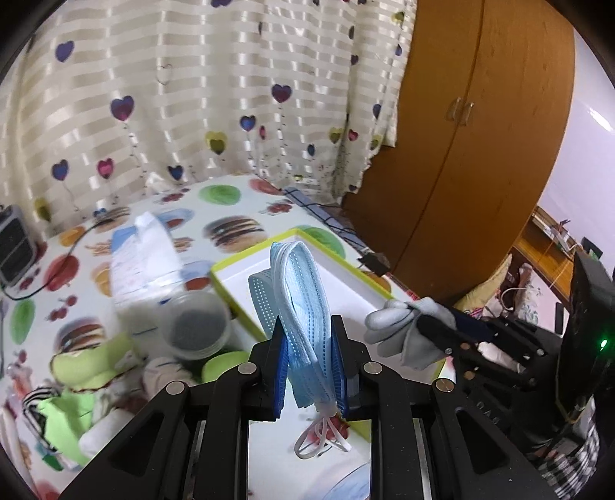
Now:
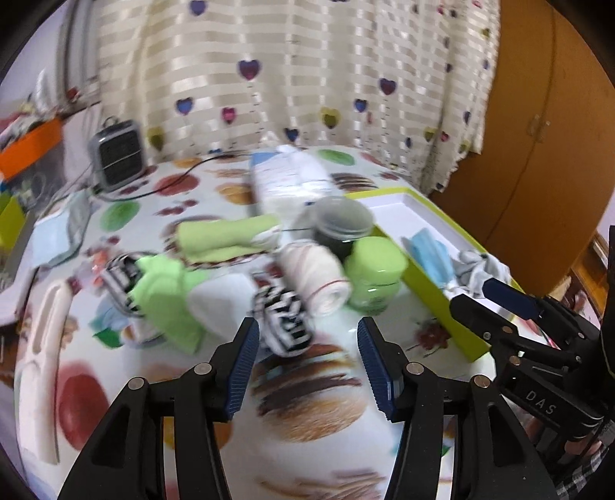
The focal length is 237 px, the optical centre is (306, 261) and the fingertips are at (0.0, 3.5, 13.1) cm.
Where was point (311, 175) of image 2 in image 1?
[158, 269]
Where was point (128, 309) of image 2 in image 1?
[50, 449]
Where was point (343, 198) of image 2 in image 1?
[193, 291]
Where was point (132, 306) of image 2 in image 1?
[52, 447]
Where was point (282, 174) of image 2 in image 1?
[130, 273]
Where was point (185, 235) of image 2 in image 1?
[60, 371]
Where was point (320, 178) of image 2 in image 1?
[168, 269]
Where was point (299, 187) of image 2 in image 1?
[146, 289]
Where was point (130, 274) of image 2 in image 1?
[37, 418]
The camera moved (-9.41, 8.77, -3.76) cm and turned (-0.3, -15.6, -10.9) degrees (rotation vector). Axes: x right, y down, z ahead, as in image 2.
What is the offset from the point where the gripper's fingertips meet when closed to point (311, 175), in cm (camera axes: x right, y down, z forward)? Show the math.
Match in image 1: (158, 269)
Lens distortion: too large to triangulate
Estimated depth ~ 27.6 cm
Right of the camera ~ 0.6 cm
Down from the camera ~ -10.4 cm
From the fingertips = (right, down, depth) - fingertips = (0.6, -10.4, 27.6) - (0.0, 3.5, 13.1) = (0.6, -13.9, 14.5) cm
Is that point where the fingertips would close? no
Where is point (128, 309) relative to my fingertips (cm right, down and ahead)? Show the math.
Match in image 1: (50, 449)
Lens distortion: too large to triangulate
Estimated depth ~ 15.6 cm
Right of the camera ~ -15.0 cm
Down from the camera ~ 4.0 cm
From the fingertips = (right, down, depth) - fingertips = (-15.0, 4.0, 15.6) - (0.0, 3.5, 13.1) = (-15.0, 0.5, 2.5) cm
Is that point where the fingertips would close? no
